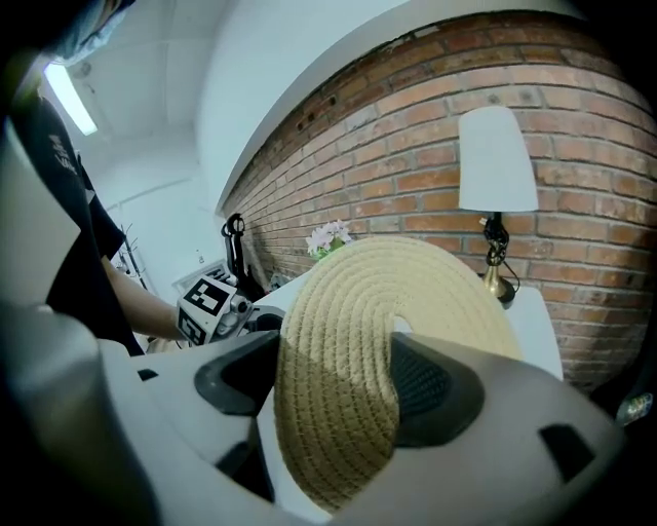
lens-to-woven lid at 382,307 distance - 0.10 metres
Euclidean distance the woven lid at 382,307 to the point at 260,227 - 1.35 metres
depth order the point at 228,220 vs the point at 229,259 - farther - the point at 229,259
far object the point at 361,337 vs the point at 260,227 - the point at 260,227
distance from camera to the point at 446,202 - 0.34 metres
the point at 228,220 to the point at 446,202 straight line - 1.35 metres
the point at 262,307 depth value - 0.26 metres
camera-to-point at 312,302 distance - 0.10 metres
